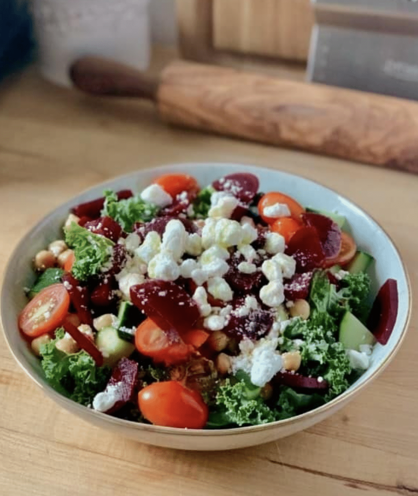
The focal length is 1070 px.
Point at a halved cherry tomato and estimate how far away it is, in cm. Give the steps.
Pixel: (173, 405)
Edge pixels: (137, 395), (208, 415)
Span in pixels = sqrt((208 - 137)^2 + (415 - 395)^2) = 74 px
Actual span: about 3.3 cm
Depth = focal length * actual span / span in pixels = 1070 * 3.3 / 74 = 47.7 cm
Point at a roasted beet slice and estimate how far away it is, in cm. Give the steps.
Pixel: (166, 305)
Edge pixels: (132, 286), (195, 321)
Span in pixels = sqrt((195 - 132)^2 + (321 - 286)^2) = 72 px
Actual span: about 3.5 cm
Depth = focal length * actual span / span in pixels = 1070 * 3.5 / 72 = 52.0 cm
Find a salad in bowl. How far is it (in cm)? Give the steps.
Pixel: (205, 306)
Edge pixels: (26, 306), (395, 306)
Span in pixels = 395 - 26 = 369 px
Actual span: about 18.4 cm
Depth = focal length * actual span / span in pixels = 1070 * 18.4 / 369 = 53.4 cm
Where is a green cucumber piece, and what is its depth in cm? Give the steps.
Pixel: (354, 333)
Edge pixels: (342, 319), (369, 344)
Span in pixels = sqrt((369 - 342)^2 + (344 - 319)^2) = 37 px
Actual span: about 1.9 cm
Depth = focal length * actual span / span in pixels = 1070 * 1.9 / 37 = 54.9 cm
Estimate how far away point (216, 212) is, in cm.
57.5
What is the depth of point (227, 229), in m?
0.544
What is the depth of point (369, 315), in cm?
55.6
